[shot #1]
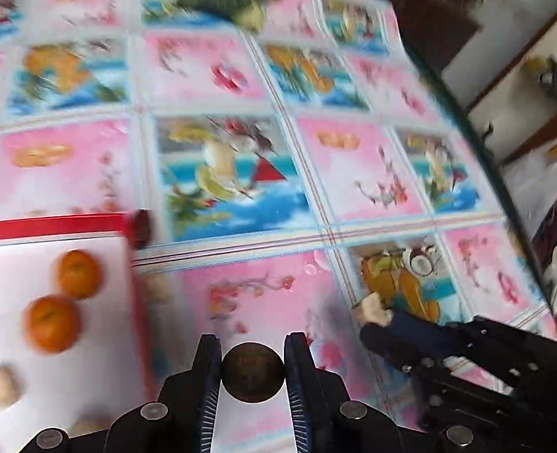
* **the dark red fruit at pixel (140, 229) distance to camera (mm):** 231
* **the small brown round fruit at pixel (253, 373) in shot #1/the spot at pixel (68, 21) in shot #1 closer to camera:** small brown round fruit at pixel (253, 373) in shot #1
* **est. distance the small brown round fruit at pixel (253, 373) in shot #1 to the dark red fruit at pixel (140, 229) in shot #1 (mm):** 154
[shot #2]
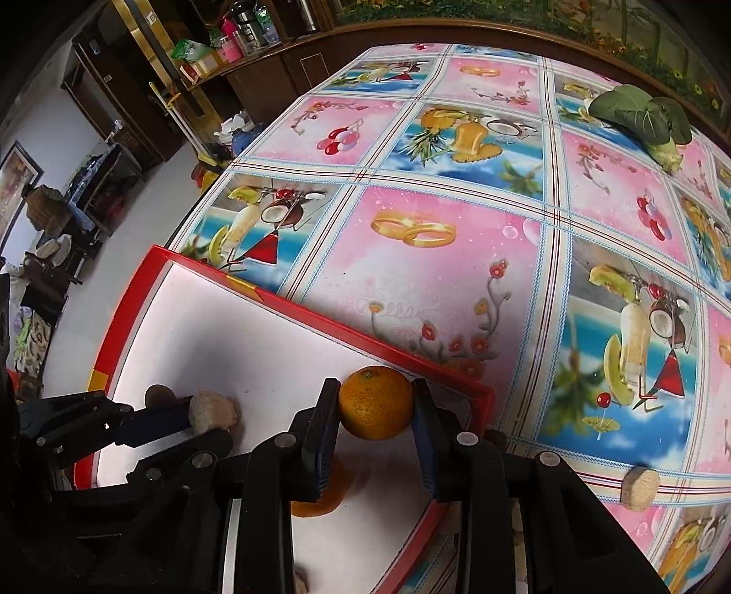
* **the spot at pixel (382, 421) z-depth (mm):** 98
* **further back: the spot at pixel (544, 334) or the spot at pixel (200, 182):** spot at pixel (200, 182)
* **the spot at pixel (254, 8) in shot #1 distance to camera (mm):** 387
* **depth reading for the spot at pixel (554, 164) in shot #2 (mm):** 168
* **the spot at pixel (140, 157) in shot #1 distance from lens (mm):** 270
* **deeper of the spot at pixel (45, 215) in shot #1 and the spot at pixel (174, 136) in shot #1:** spot at pixel (174, 136) in shot #1
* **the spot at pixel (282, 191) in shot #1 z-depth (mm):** 297
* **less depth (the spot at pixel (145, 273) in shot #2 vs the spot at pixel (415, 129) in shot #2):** spot at pixel (145, 273) in shot #2
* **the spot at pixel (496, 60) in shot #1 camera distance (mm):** 1473
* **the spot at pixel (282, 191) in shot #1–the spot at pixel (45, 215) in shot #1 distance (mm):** 192
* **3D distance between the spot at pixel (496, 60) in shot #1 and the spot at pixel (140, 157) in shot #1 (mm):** 1950
